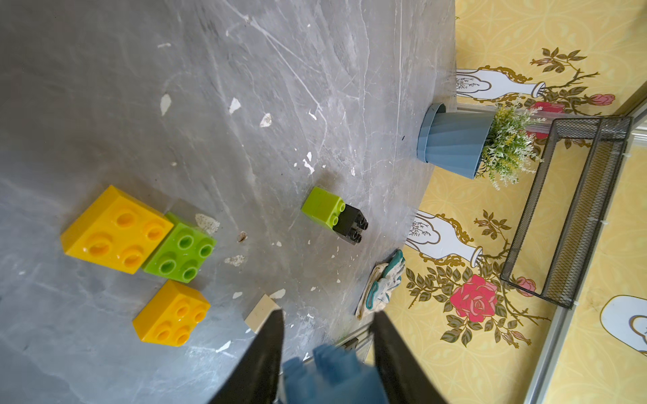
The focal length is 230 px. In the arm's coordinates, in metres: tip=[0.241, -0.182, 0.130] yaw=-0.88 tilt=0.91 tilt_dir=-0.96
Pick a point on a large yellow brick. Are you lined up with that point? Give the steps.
Large yellow brick: pixel (115, 231)
Going straight down, the gripper lands at: (189, 216)
Error right in the picture ≈ -0.038 m
Error up in the picture ≈ 0.021 m, ignoring height (the point only appears below the landing spot because of the viewpoint)
Picture right, in the arm's axes = (cos(yaw), sin(yaw)) = (cos(-0.88), sin(-0.88)) = (0.637, -0.771)
Picture up, in the arm's axes = (-sin(yaw), cos(yaw)) = (0.771, 0.637)
Move = error right × picture right + error up × picture up = -0.038 × (0.637, -0.771) + 0.021 × (0.771, 0.637) = (-0.008, 0.043) m
New position = tip + move = (0.241, -0.182) + (-0.008, 0.043) = (0.233, -0.139) m
Length of the move = √((-0.008)² + 0.043²) = 0.044 m
Lined up (within 0.02 m)? 0.044 ≥ 0.02, so no
